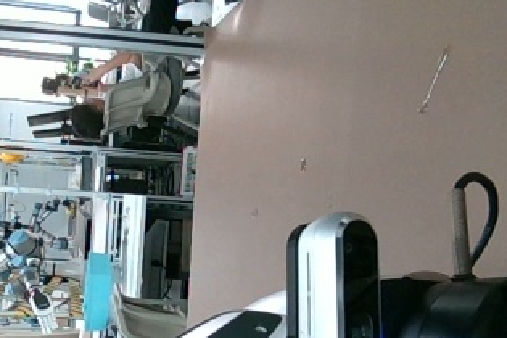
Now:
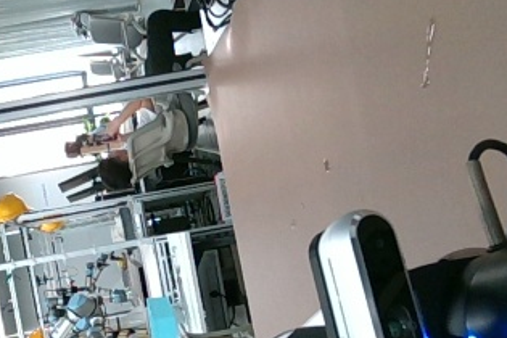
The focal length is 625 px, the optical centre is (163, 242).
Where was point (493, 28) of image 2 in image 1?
[504, 72]
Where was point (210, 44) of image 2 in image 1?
[216, 16]
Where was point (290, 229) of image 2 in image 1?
[250, 218]
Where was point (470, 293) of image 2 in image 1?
[429, 316]
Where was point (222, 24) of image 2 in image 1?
[235, 0]
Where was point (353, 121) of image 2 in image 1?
[341, 128]
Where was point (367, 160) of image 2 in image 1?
[345, 169]
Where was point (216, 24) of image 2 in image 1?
out of view
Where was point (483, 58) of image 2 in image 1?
[486, 99]
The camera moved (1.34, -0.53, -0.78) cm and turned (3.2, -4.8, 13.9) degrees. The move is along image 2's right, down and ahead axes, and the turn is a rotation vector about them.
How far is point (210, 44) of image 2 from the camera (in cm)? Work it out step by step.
In image 1: (216, 16)
Lens distortion: small
Without the rotation = (216, 16) rotated by (-3.2, 4.8, -13.9) degrees = (216, 41)
Parallax in x = 216 - 210 = 6 px, too small to triangulate
Depth: about 131.2 cm
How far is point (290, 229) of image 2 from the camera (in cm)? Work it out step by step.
In image 1: (250, 218)
Lens distortion: small
Without the rotation = (250, 218) rotated by (-3.2, 4.8, -13.9) degrees = (299, 226)
Parallax in x = 299 - 290 = 9 px, too small to triangulate
Depth: about 100.9 cm
